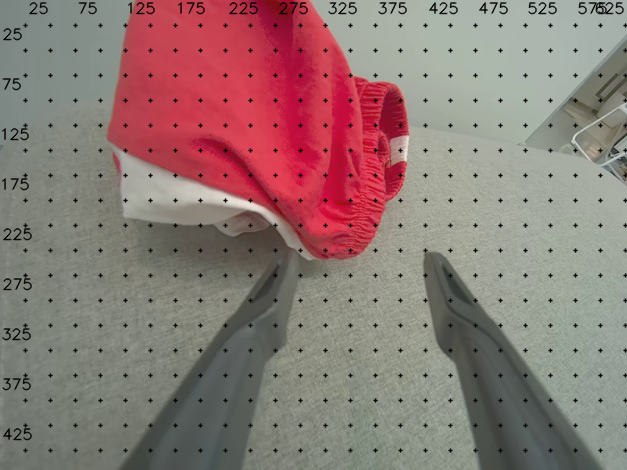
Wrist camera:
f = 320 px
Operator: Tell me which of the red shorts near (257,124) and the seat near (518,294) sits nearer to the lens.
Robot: Going with the red shorts.
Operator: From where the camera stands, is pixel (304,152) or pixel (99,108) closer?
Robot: It's pixel (304,152).
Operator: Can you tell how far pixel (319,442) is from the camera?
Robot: The camera is 123 mm from pixel (319,442).
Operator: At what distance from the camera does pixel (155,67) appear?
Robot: About 125 mm from the camera.
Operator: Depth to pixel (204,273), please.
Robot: It's roughly 158 mm from the lens.
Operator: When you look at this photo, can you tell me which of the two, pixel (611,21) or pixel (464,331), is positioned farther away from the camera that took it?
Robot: That would be pixel (611,21).
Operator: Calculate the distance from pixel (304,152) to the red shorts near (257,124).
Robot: 20 mm
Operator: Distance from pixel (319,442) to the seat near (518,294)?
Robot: Just about 177 mm.
